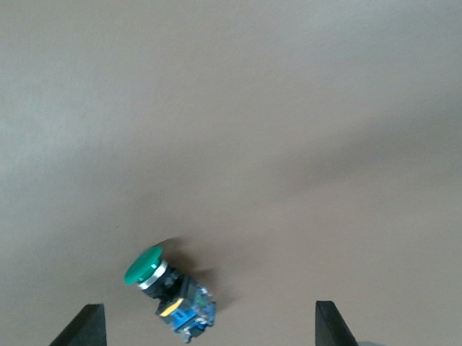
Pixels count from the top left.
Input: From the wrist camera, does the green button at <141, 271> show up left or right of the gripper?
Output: Going by the photo, left.
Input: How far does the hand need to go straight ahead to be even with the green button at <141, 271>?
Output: Something like 112 mm.
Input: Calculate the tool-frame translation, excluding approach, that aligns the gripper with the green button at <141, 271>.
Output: The gripper should go 63 mm to the left and 22 mm down.
